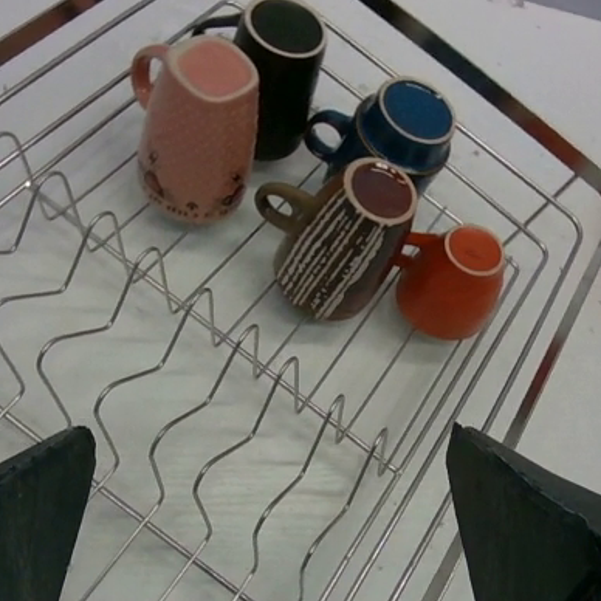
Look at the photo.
- Using clock directions with 12 straight ahead, is the blue mug at column 403, row 124 nearer 9 o'clock or 3 o'clock for someone behind the camera facing the same way?
- 3 o'clock
- In the camera image, is it false that the black mug at column 282, row 36 isn't on the blue mug at column 403, row 124's left?
- yes
